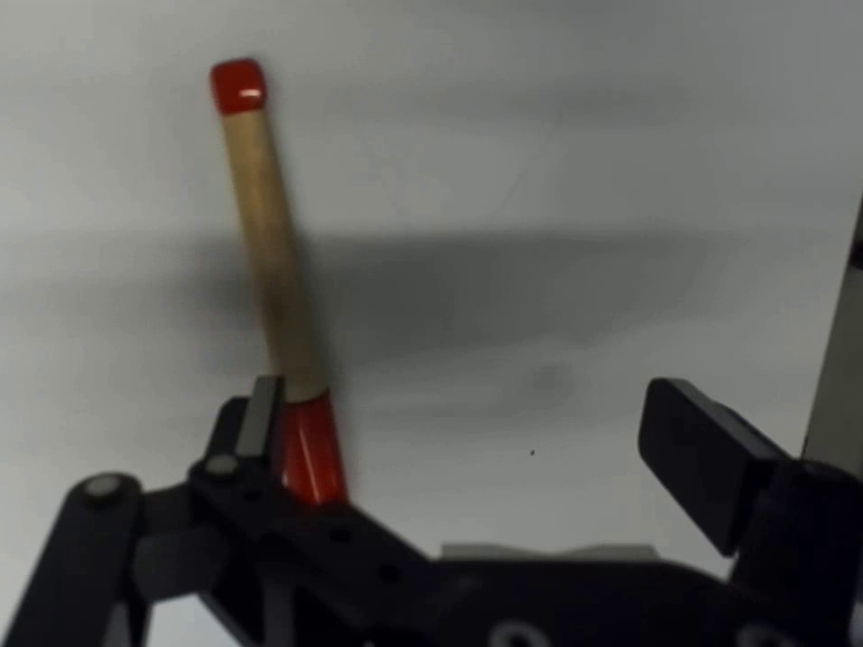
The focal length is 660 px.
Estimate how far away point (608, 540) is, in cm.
22.7
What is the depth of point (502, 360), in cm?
19.8
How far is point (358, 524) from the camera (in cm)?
9.3
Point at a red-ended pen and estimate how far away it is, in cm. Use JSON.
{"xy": [313, 459], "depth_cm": 17.9}
